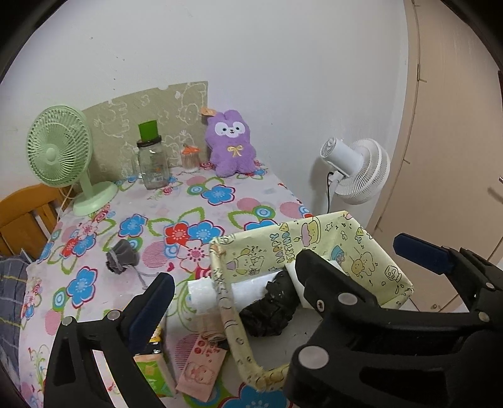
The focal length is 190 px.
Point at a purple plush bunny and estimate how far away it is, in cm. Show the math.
Location: (231, 144)
Endpoints: (207, 148), (250, 139)
Size in the image = sqrt((250 - 207)^2 + (148 - 139)^2) = 44 px
Real size ≈ 12.9 cm
Depth = focal length * real size / size in the image = 190 * 12.9 / 44 = 55.7 cm
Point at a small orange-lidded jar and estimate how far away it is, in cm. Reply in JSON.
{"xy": [190, 157], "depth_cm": 53.4}
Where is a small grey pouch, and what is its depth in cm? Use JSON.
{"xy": [121, 257], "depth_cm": 26.0}
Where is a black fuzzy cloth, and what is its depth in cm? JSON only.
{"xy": [270, 311], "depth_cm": 20.3}
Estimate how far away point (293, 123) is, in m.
0.665
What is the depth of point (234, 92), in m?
0.531
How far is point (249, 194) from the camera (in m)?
0.469
